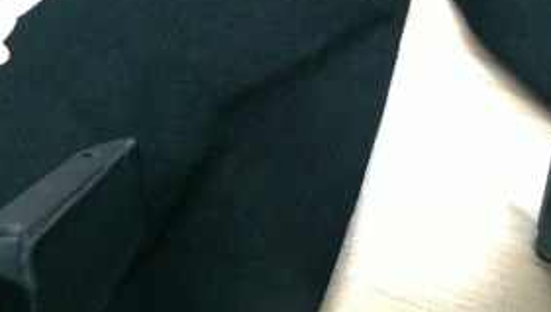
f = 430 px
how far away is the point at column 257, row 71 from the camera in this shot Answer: Close to 0.103 meters.
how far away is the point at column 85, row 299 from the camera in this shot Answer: Close to 0.071 meters.
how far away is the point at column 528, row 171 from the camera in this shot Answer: Close to 0.115 meters.
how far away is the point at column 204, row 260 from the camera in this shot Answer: Close to 0.094 meters.
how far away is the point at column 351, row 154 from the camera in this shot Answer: Close to 0.100 meters.
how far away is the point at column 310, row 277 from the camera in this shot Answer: Close to 0.093 meters.
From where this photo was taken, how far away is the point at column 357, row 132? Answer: 0.102 meters, roughly.
